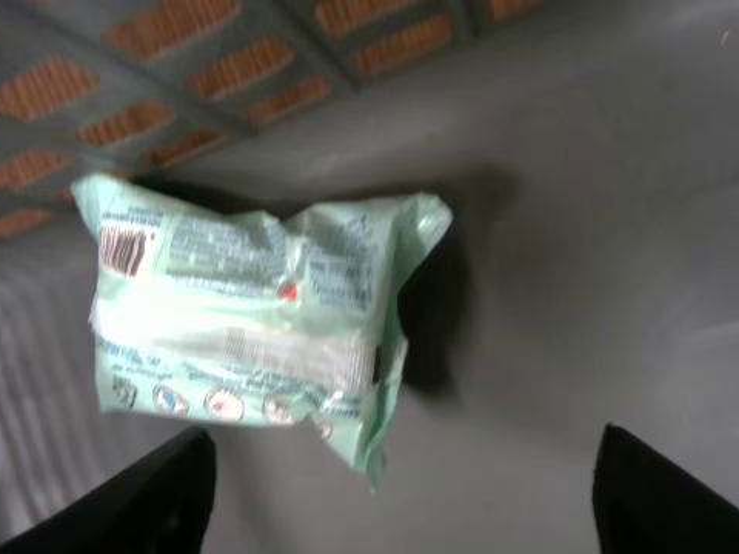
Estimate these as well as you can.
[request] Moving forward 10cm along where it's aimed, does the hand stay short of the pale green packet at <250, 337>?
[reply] no
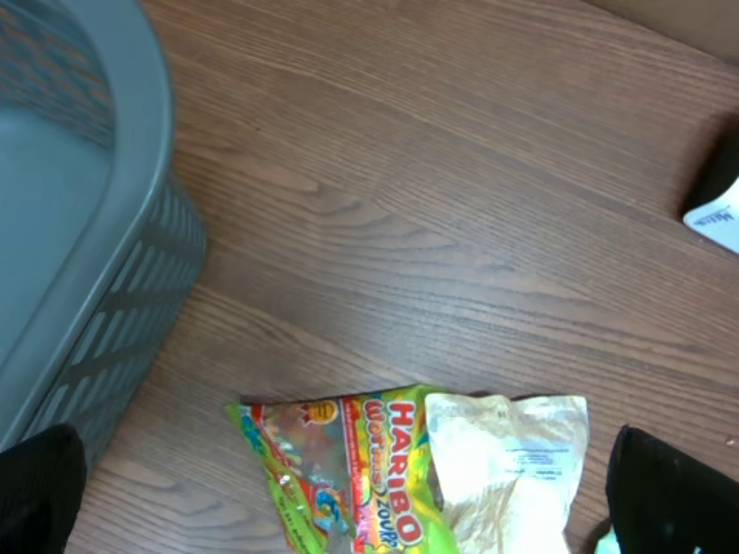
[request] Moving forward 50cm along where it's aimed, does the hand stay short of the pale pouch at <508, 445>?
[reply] no
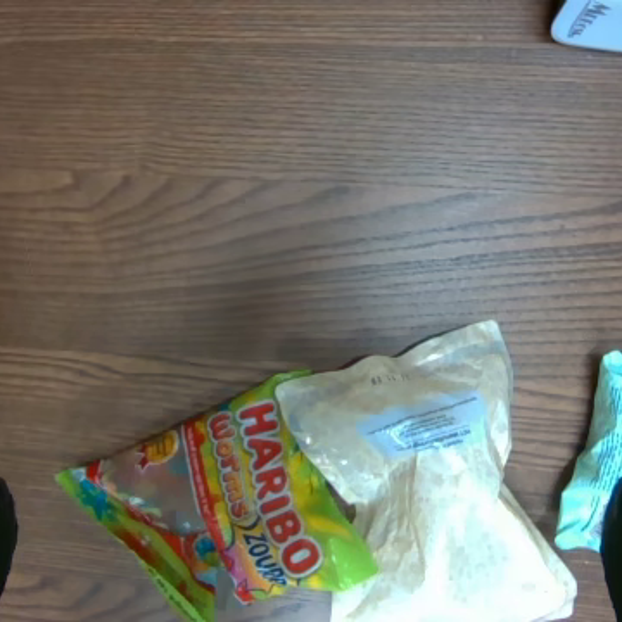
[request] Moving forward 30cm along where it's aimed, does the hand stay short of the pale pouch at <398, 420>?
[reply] no
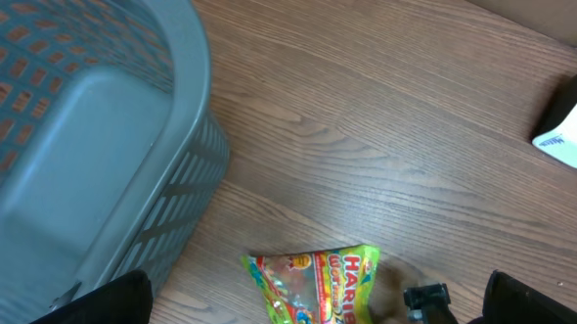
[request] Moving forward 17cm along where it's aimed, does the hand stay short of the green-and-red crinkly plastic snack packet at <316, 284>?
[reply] yes
